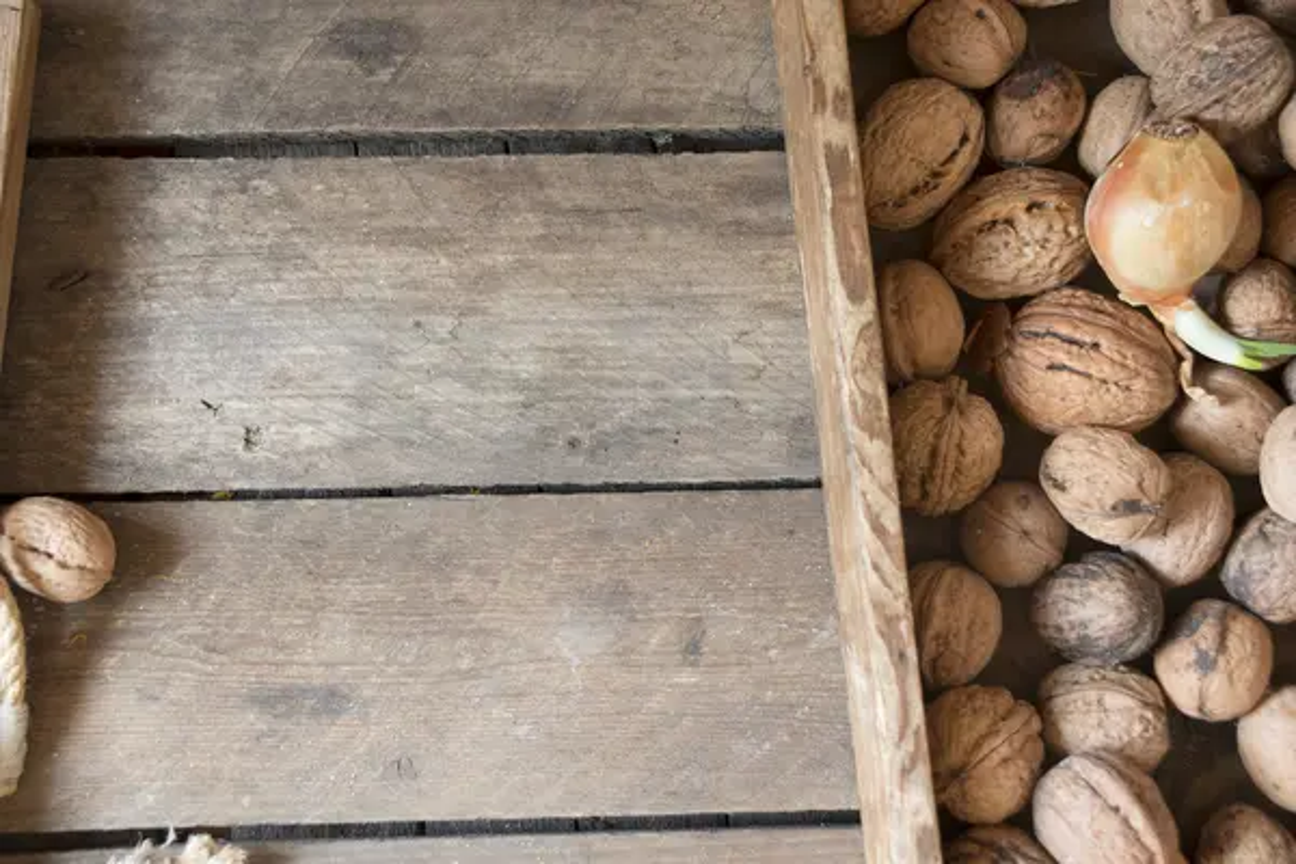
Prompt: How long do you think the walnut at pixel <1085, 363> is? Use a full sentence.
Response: The estimated length of the walnut at pixel <1085, 363> is 56 mm.

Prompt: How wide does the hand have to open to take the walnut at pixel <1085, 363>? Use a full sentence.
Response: A grasp on the walnut at pixel <1085, 363> requires a jaw opening of about 40 mm.

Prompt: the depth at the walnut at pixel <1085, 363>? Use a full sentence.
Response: The walnut at pixel <1085, 363> sits 627 mm from the camera.

